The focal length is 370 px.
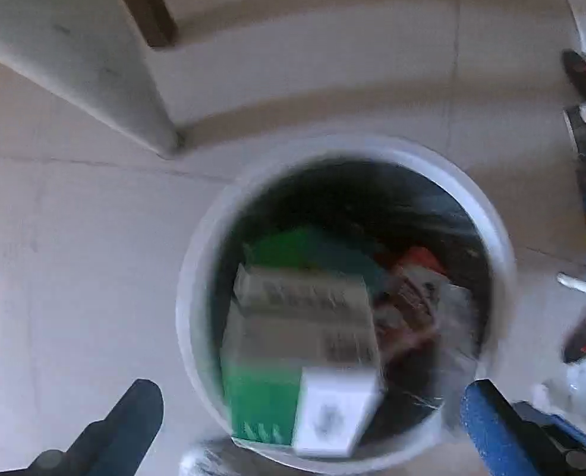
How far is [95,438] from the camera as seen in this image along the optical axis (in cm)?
7.6

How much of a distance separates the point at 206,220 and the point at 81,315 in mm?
367

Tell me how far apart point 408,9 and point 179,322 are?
0.597m

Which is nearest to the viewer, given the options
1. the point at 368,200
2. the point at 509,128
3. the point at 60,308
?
the point at 368,200

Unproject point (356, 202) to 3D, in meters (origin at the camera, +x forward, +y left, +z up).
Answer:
(0.329, -0.058, 0.033)

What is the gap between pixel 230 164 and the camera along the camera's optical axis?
481 mm

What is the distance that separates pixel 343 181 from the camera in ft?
0.942

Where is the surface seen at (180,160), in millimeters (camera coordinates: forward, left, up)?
(470, 151, 107)

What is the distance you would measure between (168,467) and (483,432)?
0.566m

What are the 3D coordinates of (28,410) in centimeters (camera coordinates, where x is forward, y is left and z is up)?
(43.8, 45.0, -26.9)

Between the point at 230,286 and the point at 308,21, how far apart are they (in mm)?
444

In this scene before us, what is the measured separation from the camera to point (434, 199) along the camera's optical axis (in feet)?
0.901

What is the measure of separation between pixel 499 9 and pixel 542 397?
0.811 meters

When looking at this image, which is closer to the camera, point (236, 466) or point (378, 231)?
point (378, 231)

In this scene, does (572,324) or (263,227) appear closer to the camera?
(263,227)

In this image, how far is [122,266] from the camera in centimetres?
46.3

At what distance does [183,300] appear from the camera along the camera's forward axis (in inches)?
8.45

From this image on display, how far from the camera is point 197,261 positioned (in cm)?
21.5

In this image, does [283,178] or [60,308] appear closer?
[283,178]

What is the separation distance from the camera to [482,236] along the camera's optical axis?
0.254m

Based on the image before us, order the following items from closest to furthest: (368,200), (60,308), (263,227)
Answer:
1. (263,227)
2. (368,200)
3. (60,308)

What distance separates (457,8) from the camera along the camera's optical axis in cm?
52.7

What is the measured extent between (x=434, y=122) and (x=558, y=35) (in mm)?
479
